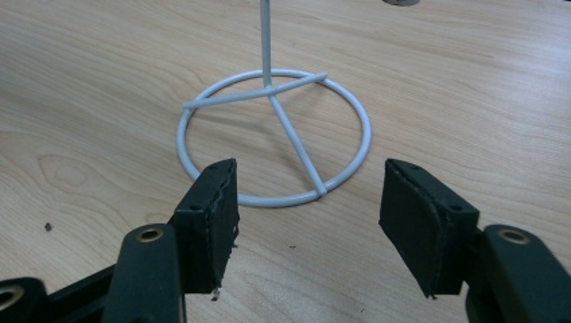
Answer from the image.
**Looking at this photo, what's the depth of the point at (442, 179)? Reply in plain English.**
Measured from the camera, the point at (442, 179) is 17.7 cm away.

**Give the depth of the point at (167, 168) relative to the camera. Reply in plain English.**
The camera's distance to the point at (167, 168) comes out to 18.6 cm.

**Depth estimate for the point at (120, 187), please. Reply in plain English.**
From where the picture was taken, the point at (120, 187) is about 17.7 cm away.

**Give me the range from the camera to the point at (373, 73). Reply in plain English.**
The range from the camera to the point at (373, 73) is 25.1 cm.

